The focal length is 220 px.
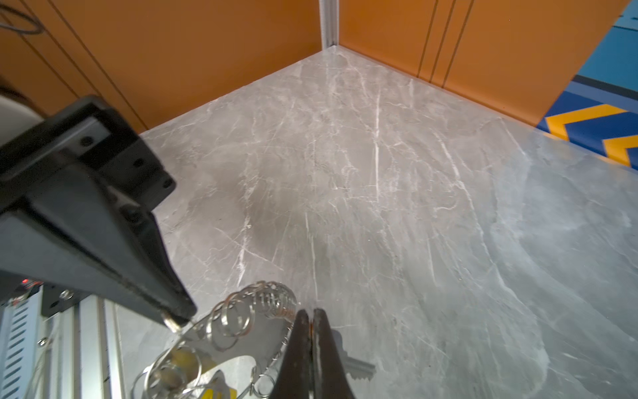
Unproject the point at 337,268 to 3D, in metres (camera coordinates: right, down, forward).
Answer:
(0.035, 0.094, 0.298)

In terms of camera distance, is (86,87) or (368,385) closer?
(368,385)

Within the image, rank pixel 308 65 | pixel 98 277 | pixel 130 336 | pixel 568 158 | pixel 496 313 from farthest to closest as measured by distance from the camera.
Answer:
pixel 308 65 > pixel 568 158 > pixel 130 336 > pixel 496 313 > pixel 98 277

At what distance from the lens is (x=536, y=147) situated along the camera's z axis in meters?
0.385

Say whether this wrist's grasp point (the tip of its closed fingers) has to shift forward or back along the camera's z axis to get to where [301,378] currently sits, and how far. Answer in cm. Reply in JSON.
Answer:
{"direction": "back", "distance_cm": 3.3}

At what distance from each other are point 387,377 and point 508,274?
0.187 m

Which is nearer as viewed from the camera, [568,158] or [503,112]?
[568,158]

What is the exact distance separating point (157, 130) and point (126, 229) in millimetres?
544

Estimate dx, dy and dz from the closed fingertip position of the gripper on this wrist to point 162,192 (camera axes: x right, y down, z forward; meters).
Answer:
(-0.104, -0.051, 0.064)

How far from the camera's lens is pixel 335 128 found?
0.471 meters

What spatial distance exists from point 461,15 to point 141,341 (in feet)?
2.426

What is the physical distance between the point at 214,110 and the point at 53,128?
0.503m

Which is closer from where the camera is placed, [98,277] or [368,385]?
[98,277]

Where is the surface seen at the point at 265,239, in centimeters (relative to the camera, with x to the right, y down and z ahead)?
(-6.9, 6.5, 33.6)

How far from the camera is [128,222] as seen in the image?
131 mm

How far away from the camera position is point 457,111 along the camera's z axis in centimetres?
46.3

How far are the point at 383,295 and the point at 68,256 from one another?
0.909 ft

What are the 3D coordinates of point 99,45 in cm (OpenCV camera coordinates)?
(-44.2, -28.8, 46.7)

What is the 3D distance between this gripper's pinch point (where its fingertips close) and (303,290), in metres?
0.203

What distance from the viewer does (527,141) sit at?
0.395 metres

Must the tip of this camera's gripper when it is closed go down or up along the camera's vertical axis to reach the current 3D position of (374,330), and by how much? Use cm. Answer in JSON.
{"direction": "down", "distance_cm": 9.5}

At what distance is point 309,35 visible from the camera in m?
0.725

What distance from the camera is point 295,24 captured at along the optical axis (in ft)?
2.236

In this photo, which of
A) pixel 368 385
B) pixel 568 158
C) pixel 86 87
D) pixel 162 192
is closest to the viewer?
pixel 162 192

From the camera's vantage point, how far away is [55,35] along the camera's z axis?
0.426 metres

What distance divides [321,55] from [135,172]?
68.2cm

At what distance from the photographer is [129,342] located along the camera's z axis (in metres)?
0.272
